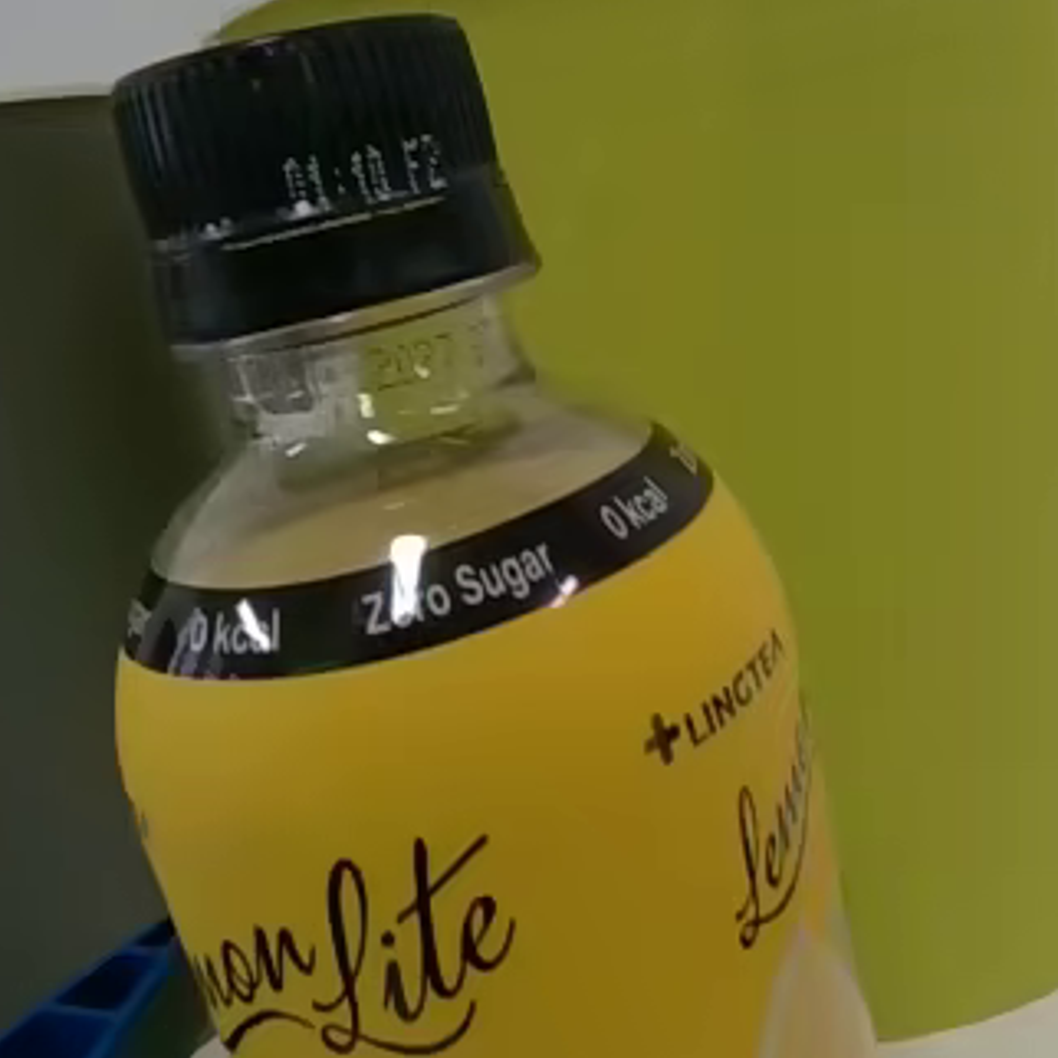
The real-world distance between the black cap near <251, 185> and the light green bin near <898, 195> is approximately 13.6 cm.
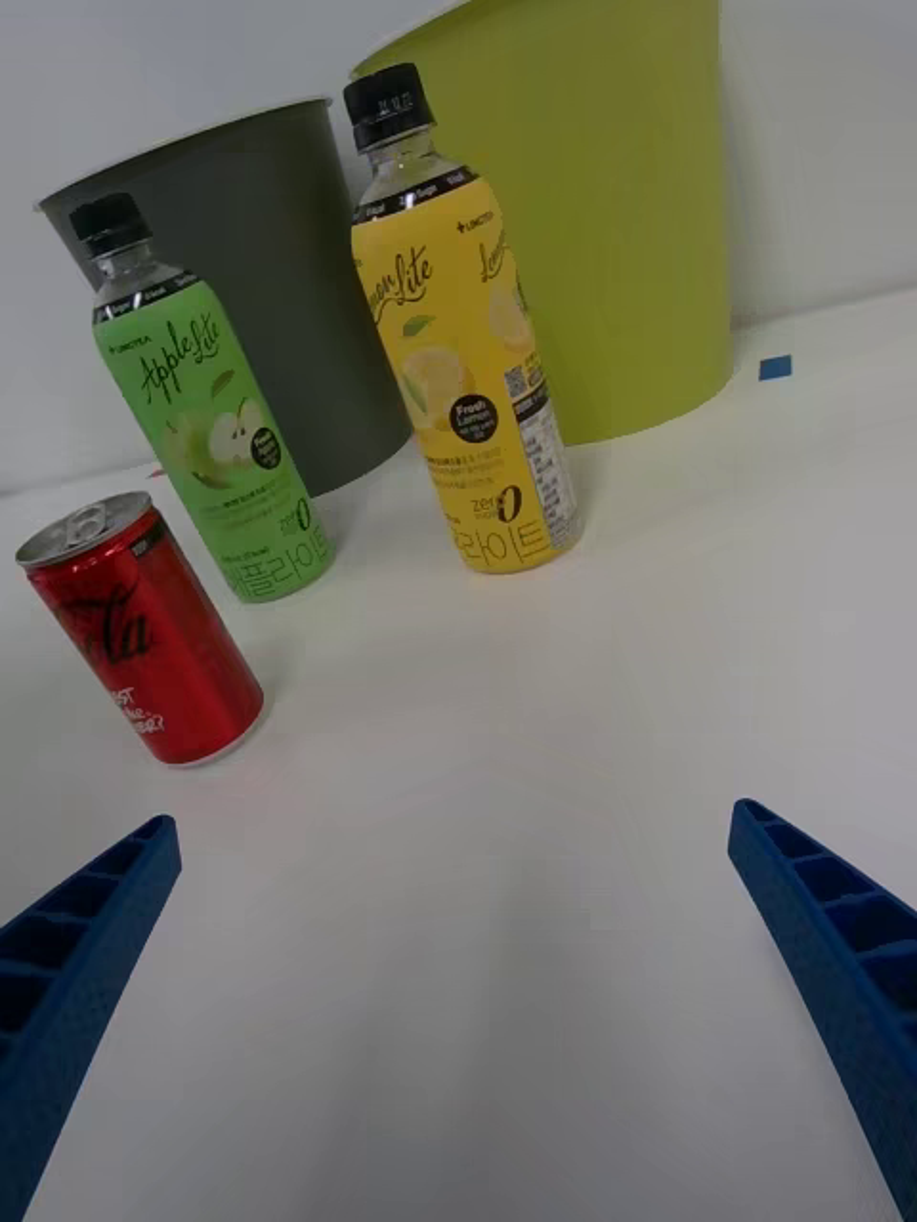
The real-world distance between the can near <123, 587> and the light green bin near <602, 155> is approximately 31.0 cm.
